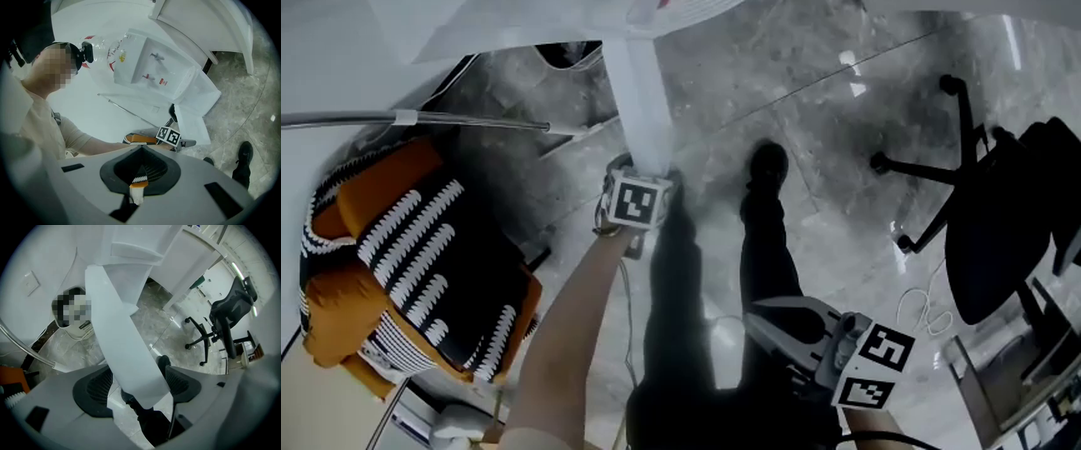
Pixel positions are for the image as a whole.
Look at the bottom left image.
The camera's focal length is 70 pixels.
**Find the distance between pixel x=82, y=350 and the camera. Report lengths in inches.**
14 in.

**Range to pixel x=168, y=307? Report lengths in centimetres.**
67 cm.

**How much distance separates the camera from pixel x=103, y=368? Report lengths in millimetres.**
65 mm.

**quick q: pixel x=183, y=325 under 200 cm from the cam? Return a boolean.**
True

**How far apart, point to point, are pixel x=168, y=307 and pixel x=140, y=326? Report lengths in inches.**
16 in.

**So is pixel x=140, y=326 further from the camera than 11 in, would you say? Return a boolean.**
True

